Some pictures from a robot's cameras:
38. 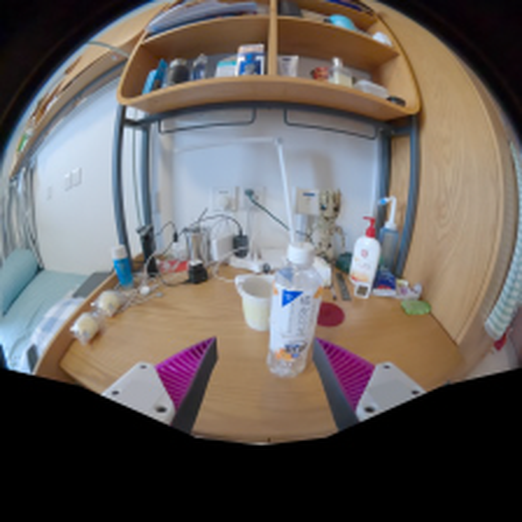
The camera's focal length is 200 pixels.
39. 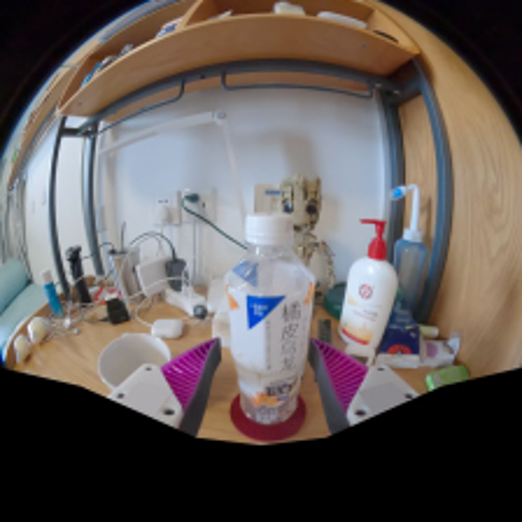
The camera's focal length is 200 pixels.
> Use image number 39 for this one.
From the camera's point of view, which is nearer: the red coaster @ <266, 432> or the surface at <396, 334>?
the red coaster @ <266, 432>
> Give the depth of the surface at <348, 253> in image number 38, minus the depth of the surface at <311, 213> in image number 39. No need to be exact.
378 millimetres
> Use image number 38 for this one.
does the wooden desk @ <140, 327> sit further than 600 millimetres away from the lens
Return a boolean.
false
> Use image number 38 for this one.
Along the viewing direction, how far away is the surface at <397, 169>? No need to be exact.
around 527 millimetres
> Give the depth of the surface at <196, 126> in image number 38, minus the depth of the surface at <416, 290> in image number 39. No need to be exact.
172 millimetres
